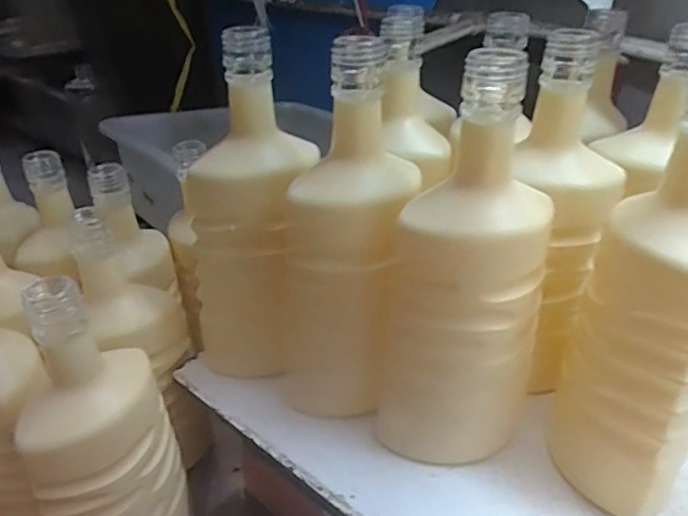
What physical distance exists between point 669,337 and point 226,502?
376 mm

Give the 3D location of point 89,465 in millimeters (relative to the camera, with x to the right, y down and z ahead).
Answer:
(-157, 127, 344)

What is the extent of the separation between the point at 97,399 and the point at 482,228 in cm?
25.0

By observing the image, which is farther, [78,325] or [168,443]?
[168,443]

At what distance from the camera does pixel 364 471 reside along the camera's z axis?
370 mm

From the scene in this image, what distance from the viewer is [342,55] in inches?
12.95

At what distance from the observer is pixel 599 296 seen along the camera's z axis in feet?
1.03

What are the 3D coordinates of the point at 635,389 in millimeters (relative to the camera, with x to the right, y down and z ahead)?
(158, 71, 304)

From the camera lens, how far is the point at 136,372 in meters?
0.38

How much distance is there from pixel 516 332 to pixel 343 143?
0.15 meters

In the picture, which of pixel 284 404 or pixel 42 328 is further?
pixel 284 404

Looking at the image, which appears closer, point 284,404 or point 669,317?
point 669,317

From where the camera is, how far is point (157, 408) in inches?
15.53

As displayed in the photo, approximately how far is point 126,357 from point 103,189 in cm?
15.1

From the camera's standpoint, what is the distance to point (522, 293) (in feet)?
1.06

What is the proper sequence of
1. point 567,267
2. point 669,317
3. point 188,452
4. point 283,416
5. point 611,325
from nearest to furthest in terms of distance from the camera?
point 669,317, point 611,325, point 567,267, point 283,416, point 188,452

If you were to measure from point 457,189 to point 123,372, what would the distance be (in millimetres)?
245

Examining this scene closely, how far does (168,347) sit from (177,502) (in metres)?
0.12

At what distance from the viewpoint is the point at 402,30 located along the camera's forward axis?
396mm

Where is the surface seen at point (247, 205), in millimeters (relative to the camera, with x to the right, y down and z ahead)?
(-66, -36, 383)

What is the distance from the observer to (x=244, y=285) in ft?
1.35

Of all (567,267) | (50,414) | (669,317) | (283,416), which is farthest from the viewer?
(283,416)

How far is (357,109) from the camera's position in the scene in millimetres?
333
